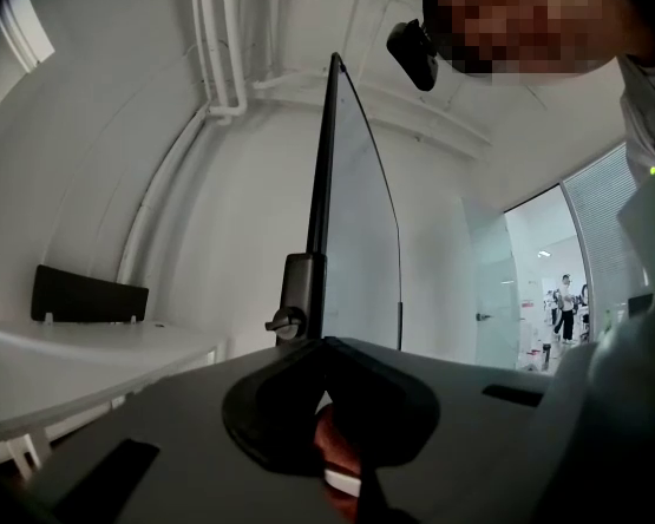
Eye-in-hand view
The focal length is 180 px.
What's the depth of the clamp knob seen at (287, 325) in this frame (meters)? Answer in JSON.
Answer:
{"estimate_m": 0.13}
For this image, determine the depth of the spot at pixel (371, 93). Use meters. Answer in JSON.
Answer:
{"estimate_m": 1.60}
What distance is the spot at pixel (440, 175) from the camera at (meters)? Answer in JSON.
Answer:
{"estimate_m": 2.06}
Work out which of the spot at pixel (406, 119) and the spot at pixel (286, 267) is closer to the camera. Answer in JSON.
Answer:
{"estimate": "spot at pixel (286, 267)"}
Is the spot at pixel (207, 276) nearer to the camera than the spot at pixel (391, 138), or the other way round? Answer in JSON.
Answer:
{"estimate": "spot at pixel (207, 276)"}
